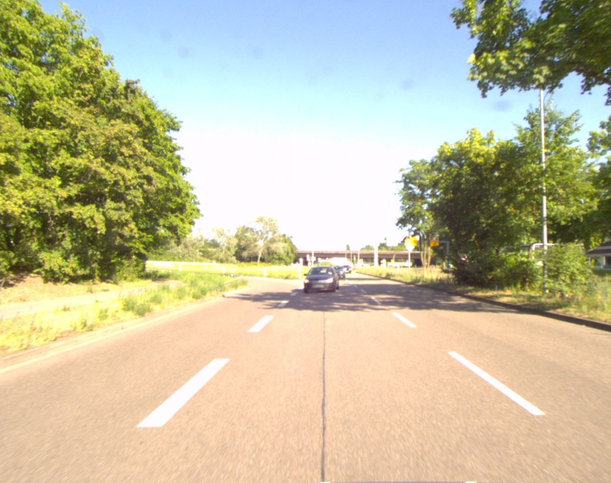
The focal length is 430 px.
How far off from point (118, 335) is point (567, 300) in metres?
13.2

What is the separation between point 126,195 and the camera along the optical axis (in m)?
18.6

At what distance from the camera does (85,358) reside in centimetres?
824

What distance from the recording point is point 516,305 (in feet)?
43.7

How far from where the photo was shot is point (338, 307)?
15385mm

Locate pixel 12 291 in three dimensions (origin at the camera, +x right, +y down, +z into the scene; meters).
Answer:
(-10.12, 1.77, 15.35)

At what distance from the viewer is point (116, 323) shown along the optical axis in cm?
1148

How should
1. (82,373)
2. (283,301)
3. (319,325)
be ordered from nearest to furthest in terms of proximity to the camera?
(82,373)
(319,325)
(283,301)

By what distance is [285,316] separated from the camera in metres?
13.7

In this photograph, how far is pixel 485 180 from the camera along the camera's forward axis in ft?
64.1

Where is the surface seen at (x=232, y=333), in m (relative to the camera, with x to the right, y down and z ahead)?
(-1.79, 2.31, 10.67)

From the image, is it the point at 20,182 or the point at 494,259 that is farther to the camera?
the point at 494,259

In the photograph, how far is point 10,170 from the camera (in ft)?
49.3

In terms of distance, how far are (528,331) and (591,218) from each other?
33.7 m

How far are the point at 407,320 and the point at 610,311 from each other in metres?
4.82

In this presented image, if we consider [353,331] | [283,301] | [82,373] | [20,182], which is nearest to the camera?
[82,373]

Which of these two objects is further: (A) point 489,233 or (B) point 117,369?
(A) point 489,233

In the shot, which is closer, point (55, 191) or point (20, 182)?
point (20, 182)

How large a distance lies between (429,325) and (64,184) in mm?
15143

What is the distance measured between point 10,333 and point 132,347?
2405mm

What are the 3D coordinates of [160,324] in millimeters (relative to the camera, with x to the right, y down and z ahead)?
(-4156, 2447, 12563)

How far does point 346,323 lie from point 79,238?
13.0 meters

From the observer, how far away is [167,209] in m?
26.2
